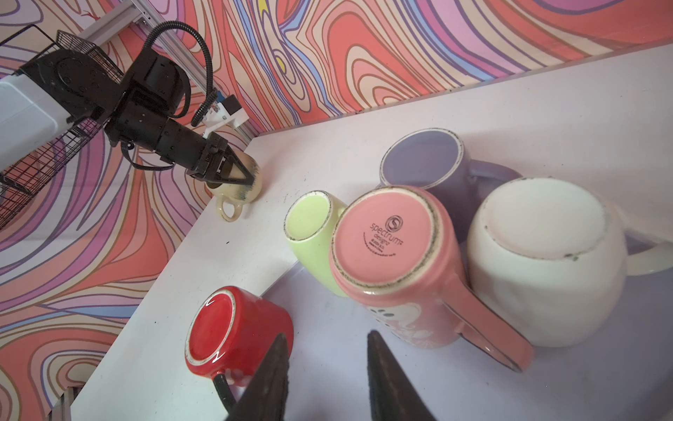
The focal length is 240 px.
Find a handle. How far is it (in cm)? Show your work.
Position in the image: (484, 329)
Edge pixels: (442, 291), (527, 367)
Size in the image = sqrt((527 - 442)^2 + (367 - 291)^2) = 114 px
Physical size: about 7.0 cm
Depth = focal length * physical size / size in the image = 240 * 7.0 / 114 = 14.7 cm
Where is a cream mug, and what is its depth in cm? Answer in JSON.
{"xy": [237, 195], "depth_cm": 46.1}
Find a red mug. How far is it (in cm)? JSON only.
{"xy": [239, 322], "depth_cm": 23.0}
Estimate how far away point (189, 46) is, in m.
0.61
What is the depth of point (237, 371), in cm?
23.0
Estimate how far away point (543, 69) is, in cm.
31.7
